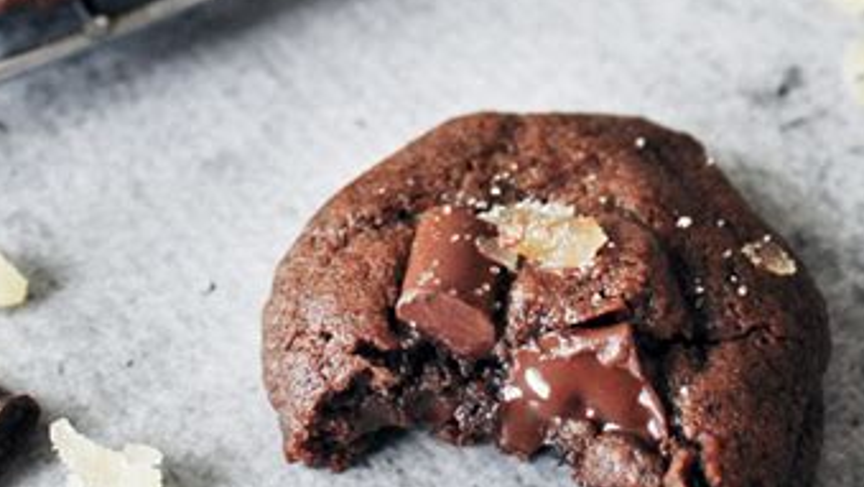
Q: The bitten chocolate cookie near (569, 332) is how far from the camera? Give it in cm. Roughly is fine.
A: Maybe 30 cm.
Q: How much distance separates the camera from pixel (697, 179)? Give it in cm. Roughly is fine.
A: Looks like 33 cm.
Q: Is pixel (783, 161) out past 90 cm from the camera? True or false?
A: False
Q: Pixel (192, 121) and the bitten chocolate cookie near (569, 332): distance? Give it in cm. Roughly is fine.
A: The distance is about 8 cm.
